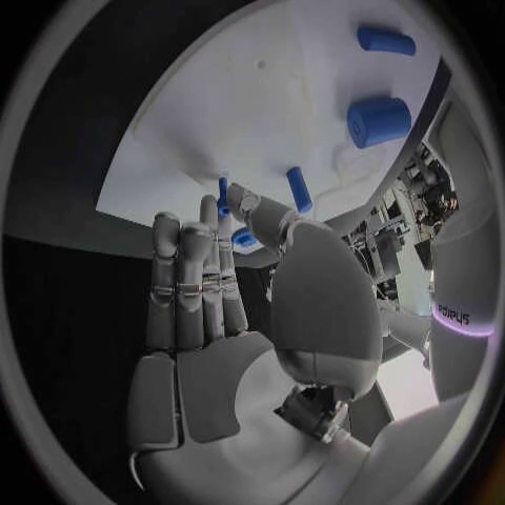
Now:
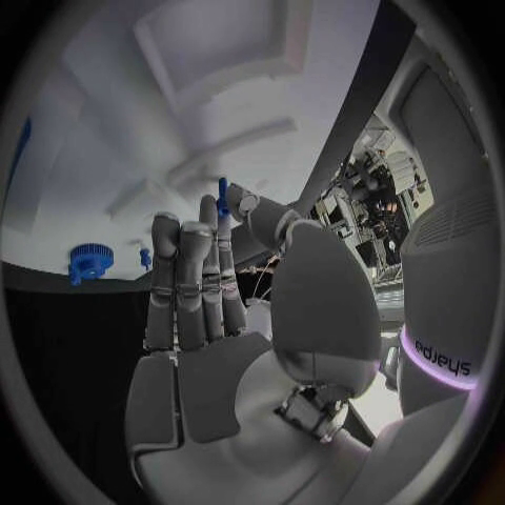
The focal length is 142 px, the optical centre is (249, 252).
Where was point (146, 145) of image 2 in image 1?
[318, 185]
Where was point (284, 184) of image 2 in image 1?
[360, 197]
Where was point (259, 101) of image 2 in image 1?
[360, 171]
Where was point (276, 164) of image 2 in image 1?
[359, 190]
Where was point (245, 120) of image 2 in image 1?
[353, 177]
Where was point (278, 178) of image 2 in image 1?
[358, 195]
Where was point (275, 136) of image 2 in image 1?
[362, 181]
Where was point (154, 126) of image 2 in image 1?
[324, 180]
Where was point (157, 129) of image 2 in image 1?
[325, 181]
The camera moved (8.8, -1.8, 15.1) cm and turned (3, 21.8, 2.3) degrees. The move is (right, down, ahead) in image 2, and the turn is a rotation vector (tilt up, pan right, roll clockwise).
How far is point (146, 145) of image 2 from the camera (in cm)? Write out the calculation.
In image 1: (318, 185)
Lens distortion: too large to triangulate
Depth ≈ 6.6 cm
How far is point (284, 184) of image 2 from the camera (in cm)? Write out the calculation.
In image 1: (360, 197)
Lens distortion: too large to triangulate
Depth ≈ 18.2 cm
